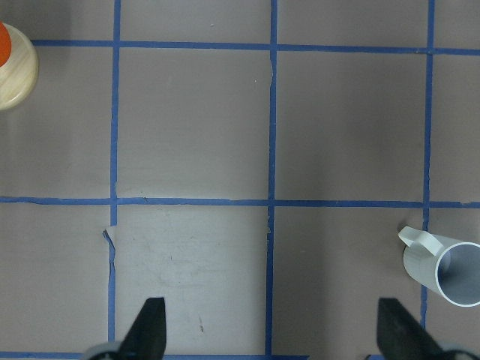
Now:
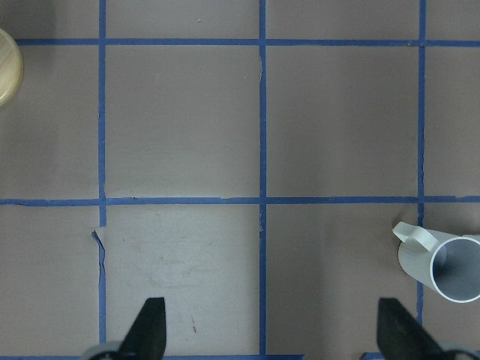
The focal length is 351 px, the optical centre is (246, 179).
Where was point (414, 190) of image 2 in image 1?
[420, 196]
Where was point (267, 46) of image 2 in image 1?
[278, 52]
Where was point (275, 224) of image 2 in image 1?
[283, 226]
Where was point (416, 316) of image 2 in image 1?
[419, 319]
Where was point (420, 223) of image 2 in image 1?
[425, 228]
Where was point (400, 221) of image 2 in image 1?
[406, 226]
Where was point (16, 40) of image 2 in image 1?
[32, 40]
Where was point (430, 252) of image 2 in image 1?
[436, 256]
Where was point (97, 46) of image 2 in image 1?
[111, 49]
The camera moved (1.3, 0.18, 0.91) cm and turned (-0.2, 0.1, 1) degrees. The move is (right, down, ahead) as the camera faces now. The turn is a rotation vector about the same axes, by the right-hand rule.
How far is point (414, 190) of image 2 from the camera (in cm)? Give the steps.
In image 1: (420, 196)
Lens distortion: small
Corrected for the turn = (420, 196) rotated by (0.2, -0.1, -1) degrees = (419, 192)
Disparity in x = 419 − 414 = 5 px, too small to triangulate
Estimated depth ≈ 53.2 cm
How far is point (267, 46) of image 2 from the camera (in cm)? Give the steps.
In image 1: (278, 52)
Lens distortion: small
Corrected for the turn = (278, 52) rotated by (0.2, -0.1, -1) degrees = (275, 50)
Disparity in x = 275 − 267 = 8 px, too small to triangulate
Estimated depth ≈ 51.7 cm
